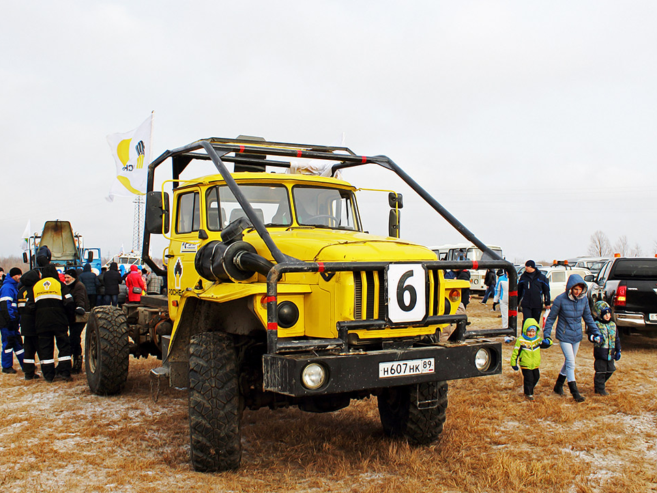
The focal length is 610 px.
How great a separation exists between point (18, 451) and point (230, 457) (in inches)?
81.4

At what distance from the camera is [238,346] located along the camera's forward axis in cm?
498

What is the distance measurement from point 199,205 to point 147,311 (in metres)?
2.17

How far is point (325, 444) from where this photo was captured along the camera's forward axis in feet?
17.3

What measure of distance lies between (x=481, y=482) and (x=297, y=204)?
2925 millimetres

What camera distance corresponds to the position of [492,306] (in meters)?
20.7

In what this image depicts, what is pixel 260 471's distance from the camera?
4.77 metres

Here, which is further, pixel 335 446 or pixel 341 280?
pixel 335 446

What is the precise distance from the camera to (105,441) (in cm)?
560

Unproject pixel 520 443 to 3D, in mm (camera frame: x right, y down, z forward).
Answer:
(1728, 1769, 5503)

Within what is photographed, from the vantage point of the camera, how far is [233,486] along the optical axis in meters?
4.42

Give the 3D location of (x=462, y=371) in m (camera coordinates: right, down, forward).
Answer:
(1.00, 0.94, 4.58)

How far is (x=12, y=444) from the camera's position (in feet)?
17.9

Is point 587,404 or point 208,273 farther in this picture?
point 587,404

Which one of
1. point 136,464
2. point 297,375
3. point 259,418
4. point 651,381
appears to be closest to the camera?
point 297,375

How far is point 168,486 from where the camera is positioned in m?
4.43

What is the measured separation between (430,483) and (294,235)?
2.25 m

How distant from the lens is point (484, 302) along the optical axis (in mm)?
19465

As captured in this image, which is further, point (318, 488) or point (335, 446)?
point (335, 446)

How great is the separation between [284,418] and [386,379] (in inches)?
98.2

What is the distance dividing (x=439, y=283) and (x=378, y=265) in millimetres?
773

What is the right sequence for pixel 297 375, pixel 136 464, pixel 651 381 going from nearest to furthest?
pixel 297 375, pixel 136 464, pixel 651 381

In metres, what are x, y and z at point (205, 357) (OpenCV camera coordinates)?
(-0.95, 0.86, 4.67)
